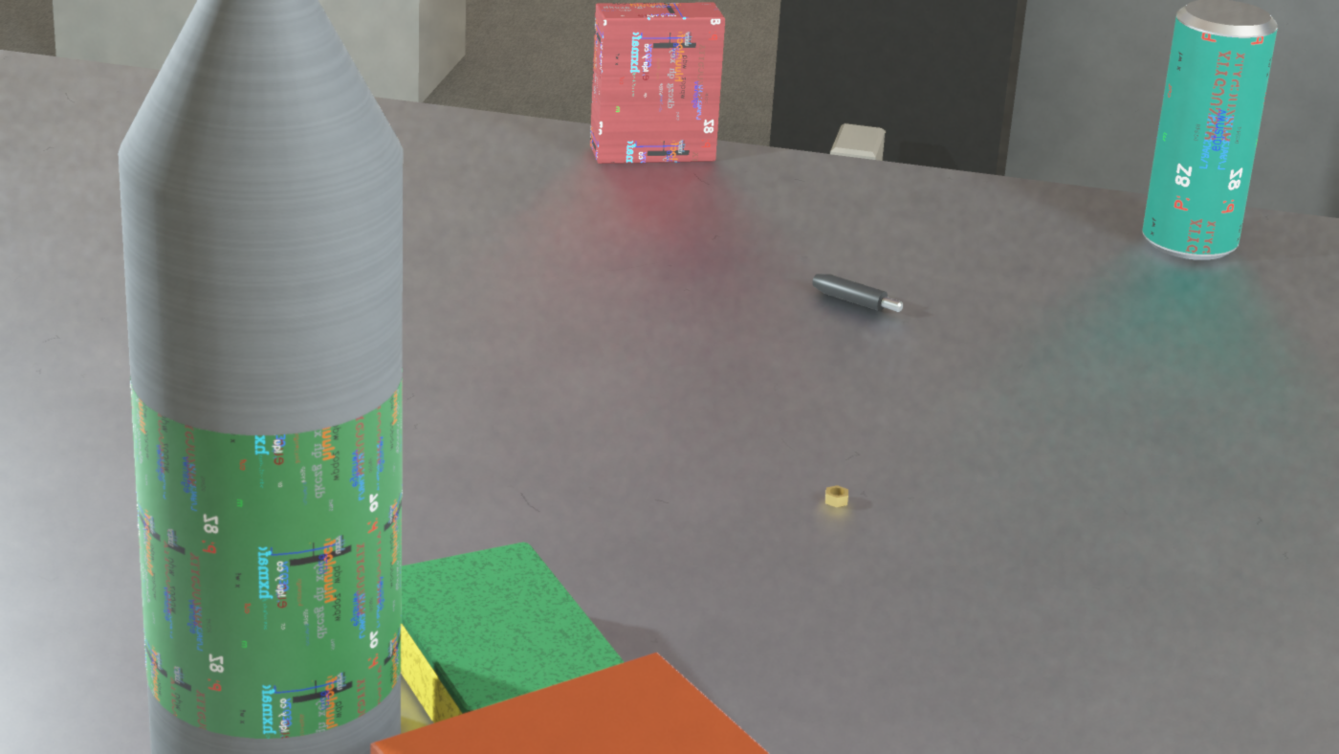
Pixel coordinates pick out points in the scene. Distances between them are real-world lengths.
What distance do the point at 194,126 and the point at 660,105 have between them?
0.676 m

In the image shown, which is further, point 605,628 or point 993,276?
point 993,276

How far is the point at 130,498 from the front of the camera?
99.9cm

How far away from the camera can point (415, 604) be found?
883 mm

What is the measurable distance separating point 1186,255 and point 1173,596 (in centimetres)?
35.7

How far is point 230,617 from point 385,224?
141 millimetres

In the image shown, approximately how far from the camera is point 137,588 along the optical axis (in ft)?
3.070

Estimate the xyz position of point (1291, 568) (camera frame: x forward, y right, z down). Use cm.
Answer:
(99.9, 26.5, 8.2)

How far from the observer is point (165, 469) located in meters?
0.749

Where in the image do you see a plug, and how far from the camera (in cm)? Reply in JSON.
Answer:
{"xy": [855, 292], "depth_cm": 120.8}

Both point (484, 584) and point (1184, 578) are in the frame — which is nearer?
point (484, 584)

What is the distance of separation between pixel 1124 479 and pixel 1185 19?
305 mm

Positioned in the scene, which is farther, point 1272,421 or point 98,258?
point 98,258

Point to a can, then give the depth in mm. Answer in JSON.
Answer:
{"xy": [1209, 128], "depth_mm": 1252}

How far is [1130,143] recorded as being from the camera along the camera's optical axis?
3371mm

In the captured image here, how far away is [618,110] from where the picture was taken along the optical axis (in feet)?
4.443

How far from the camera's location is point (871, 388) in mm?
1128

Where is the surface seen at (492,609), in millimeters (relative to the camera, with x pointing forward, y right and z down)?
(883, -67, 87)

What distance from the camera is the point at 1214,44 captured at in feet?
4.043
